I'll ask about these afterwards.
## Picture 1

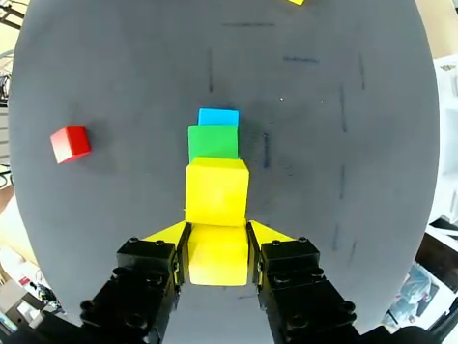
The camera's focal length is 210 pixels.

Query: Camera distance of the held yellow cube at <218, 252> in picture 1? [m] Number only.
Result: 0.093
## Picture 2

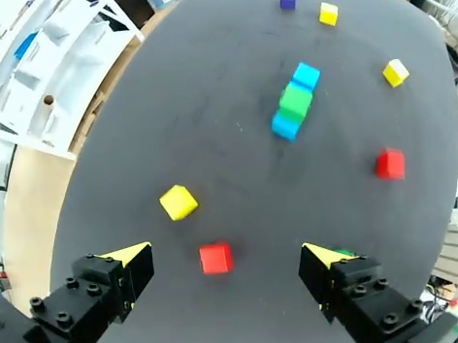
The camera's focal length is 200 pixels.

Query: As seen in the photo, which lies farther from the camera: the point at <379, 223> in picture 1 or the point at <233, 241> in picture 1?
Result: point at <379, 223> in picture 1
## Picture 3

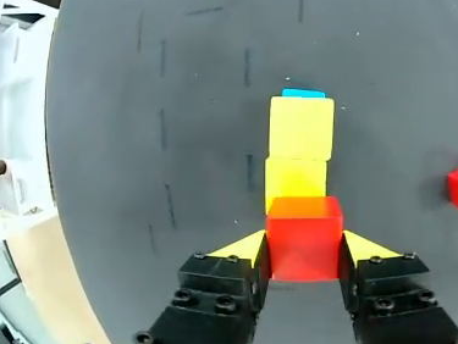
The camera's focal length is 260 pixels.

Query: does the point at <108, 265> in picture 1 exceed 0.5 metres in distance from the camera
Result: no
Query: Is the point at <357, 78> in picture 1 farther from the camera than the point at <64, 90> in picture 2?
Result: no
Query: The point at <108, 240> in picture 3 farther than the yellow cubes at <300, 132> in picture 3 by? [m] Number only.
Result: 0.180
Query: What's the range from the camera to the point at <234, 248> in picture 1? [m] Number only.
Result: 0.093
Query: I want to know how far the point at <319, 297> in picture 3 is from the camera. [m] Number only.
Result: 0.231
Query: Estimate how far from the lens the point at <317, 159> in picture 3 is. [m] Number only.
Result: 0.117
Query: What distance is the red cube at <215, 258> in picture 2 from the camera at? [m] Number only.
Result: 0.221
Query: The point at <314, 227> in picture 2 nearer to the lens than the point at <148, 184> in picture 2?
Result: yes
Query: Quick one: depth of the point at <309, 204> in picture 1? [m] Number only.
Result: 0.193
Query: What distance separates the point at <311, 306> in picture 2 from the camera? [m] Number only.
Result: 0.211
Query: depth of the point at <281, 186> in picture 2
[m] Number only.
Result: 0.249
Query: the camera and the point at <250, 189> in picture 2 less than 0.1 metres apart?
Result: no
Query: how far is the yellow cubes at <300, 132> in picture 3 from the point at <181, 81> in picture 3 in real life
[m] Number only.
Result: 0.148
